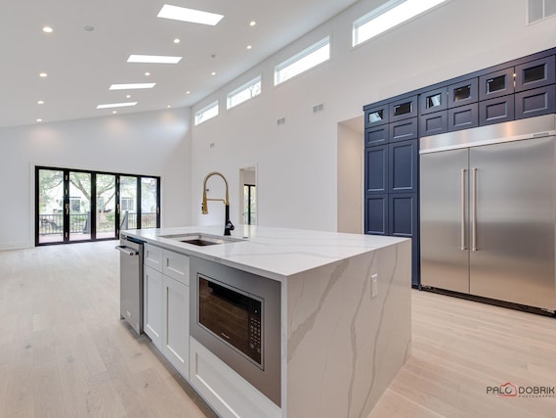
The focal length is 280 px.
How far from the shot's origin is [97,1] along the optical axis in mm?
3173

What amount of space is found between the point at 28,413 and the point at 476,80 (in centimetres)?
494

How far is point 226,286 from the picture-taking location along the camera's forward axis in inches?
53.8

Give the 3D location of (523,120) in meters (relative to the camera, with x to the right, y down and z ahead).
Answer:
(2.59, -0.93, 3.09)

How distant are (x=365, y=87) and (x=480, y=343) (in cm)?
413

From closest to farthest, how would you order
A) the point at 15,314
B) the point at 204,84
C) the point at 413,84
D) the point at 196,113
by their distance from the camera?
the point at 15,314, the point at 413,84, the point at 204,84, the point at 196,113

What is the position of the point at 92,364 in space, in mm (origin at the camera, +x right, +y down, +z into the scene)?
(-1336, 1116, 1984)

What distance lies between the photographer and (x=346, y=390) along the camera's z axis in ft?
4.46

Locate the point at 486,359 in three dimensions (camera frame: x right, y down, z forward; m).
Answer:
(1.53, 1.11, 2.15)

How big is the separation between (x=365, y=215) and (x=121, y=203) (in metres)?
7.80

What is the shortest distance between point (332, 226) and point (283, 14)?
12.9 ft

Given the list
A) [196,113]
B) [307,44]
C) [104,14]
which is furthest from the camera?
[196,113]

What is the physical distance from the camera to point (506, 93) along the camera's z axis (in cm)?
322

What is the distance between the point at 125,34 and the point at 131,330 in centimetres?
408

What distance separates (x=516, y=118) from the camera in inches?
124

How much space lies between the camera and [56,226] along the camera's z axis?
306 inches

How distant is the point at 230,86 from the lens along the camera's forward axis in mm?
8349

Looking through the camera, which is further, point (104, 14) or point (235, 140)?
point (235, 140)

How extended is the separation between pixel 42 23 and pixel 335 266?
172 inches

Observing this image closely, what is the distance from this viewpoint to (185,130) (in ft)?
33.6

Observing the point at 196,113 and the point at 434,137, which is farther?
the point at 196,113

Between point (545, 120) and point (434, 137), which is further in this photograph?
point (434, 137)

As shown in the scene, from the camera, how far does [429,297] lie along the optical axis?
3.63m
